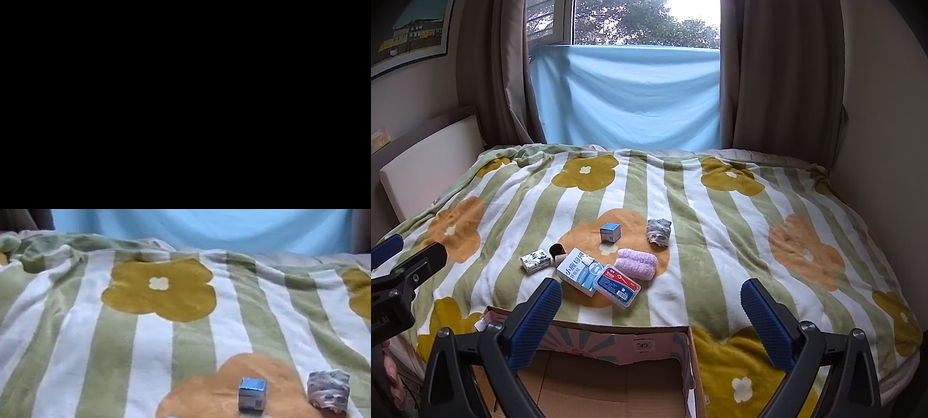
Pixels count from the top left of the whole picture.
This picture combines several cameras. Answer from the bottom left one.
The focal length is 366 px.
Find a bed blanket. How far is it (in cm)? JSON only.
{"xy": [12, 352], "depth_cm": 55.8}
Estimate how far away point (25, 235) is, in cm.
93.3
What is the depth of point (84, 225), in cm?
119.4
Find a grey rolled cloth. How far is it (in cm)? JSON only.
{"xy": [329, 389], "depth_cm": 49.7}
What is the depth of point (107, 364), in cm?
57.8
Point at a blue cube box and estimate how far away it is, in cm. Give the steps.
Pixel: (252, 394)
Edge pixels: (251, 414), (253, 379)
Span in pixels = √((253 - 251)² + (414 - 379)²) = 35 px
Physical span ≈ 5.1 cm
Depth = focal length · physical span / span in pixels = 366 · 5.1 / 35 = 53.3 cm
